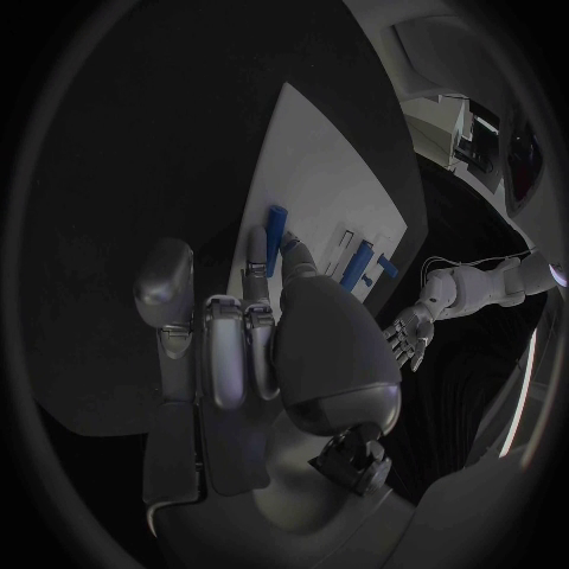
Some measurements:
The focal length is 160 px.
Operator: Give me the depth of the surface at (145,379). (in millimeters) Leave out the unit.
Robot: 156
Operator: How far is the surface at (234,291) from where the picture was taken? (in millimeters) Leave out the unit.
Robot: 151
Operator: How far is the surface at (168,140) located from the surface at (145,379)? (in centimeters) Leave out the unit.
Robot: 22.9
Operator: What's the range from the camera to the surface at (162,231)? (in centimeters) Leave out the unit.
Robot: 9.1
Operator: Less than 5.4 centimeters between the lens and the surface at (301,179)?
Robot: No
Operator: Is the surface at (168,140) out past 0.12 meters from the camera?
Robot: No
